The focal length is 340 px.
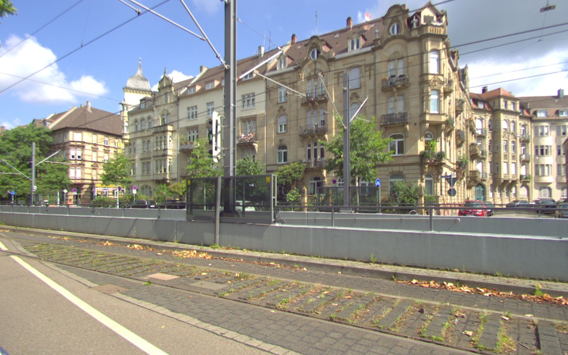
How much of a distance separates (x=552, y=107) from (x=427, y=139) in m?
52.0

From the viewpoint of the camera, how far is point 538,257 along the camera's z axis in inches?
213

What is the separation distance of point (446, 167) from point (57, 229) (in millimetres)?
32588

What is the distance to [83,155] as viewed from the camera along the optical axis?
69.8 metres

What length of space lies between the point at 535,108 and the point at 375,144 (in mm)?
61509

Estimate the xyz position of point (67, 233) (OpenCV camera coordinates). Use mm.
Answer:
(-8784, 2205, 13684)

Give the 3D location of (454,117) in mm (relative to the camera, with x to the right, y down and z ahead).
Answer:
(19675, -6682, 40513)

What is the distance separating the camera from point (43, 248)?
10331mm

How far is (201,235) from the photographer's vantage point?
9451mm

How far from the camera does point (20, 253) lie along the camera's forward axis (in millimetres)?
9426

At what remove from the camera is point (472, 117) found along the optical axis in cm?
5981

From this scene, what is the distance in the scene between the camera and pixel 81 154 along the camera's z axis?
6895 cm

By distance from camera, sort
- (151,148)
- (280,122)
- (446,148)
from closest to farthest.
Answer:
(446,148), (280,122), (151,148)

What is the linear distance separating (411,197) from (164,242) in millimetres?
21552

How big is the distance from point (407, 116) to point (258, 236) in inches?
1092

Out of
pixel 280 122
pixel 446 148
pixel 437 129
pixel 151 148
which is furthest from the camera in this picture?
pixel 151 148

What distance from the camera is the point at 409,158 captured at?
32555 millimetres

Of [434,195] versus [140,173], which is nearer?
[434,195]

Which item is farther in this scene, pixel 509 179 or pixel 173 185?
pixel 509 179

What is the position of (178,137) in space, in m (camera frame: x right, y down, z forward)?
(-15.71, -5.76, 50.81)

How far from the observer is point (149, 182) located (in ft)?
177

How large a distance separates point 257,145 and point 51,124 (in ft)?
197

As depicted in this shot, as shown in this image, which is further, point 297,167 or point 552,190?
point 552,190
